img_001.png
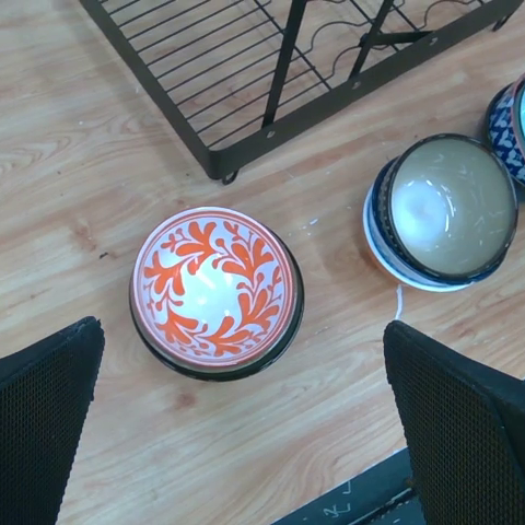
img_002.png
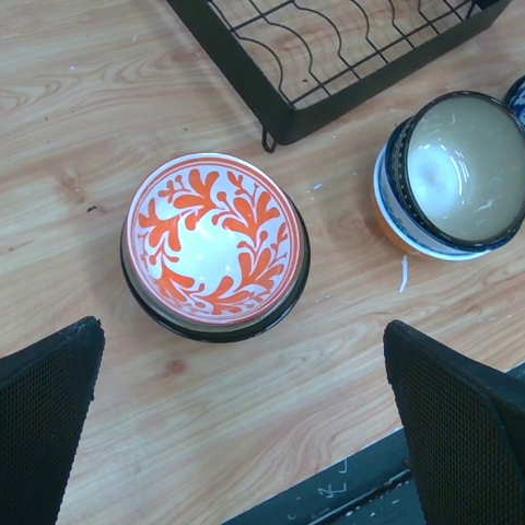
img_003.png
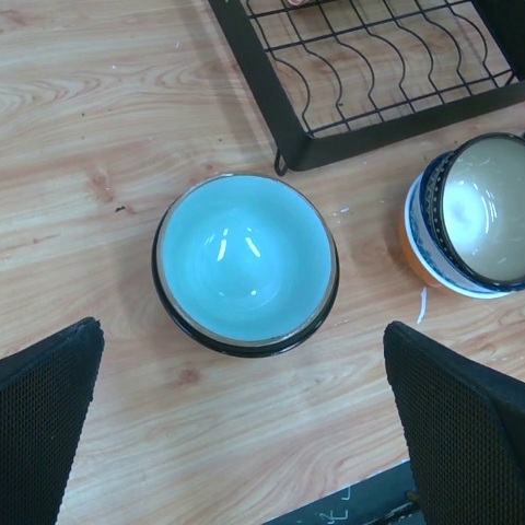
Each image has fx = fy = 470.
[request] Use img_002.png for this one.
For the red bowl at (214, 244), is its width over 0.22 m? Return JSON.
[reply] {"estimate": false}
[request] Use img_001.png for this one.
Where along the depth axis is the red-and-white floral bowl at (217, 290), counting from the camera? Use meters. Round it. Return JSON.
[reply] {"estimate_m": 0.38}
